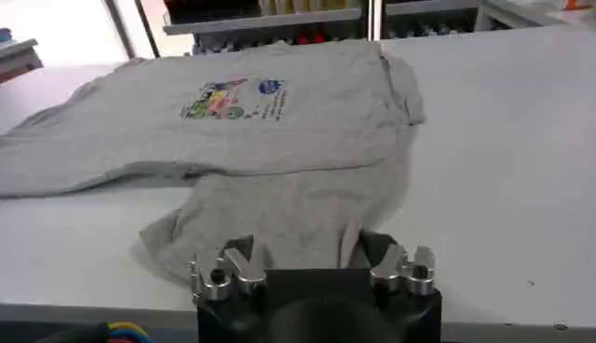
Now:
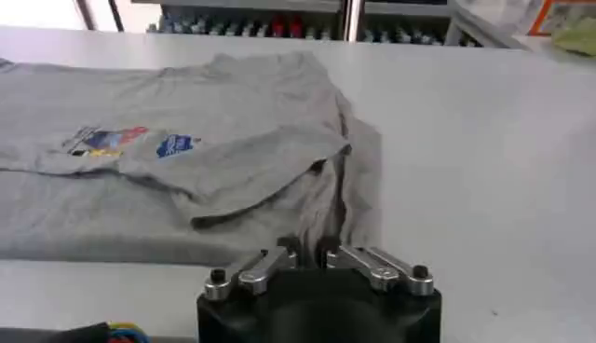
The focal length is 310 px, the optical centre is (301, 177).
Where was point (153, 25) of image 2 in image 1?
[187, 53]
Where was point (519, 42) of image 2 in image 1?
[555, 18]
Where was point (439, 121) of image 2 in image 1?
[465, 104]
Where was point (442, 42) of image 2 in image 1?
[472, 33]
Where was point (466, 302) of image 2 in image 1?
[499, 273]
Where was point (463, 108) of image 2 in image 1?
[491, 89]
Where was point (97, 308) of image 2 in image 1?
[142, 290]
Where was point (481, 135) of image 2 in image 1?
[512, 113]
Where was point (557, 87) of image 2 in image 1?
out of view
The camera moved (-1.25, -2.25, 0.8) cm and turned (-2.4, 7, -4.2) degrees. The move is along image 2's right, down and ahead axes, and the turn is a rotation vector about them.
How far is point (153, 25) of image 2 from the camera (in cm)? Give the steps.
Same point in image 1: (187, 53)
Lens distortion: small
With the camera's turn undone = (187, 53) rotated by (2.4, -7, 4.2) degrees = (150, 20)
Shift in y = 20 - 25 = -5 px, too small to triangulate
Estimated depth ≈ 143.6 cm
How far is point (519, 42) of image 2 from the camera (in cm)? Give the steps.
Same point in image 1: (555, 18)
Lens distortion: small
With the camera's turn undone = (555, 18) rotated by (2.4, -7, 4.2) degrees = (512, 33)
Shift in y = 33 - 42 = -9 px, too small to triangulate
Estimated depth ≈ 69.2 cm
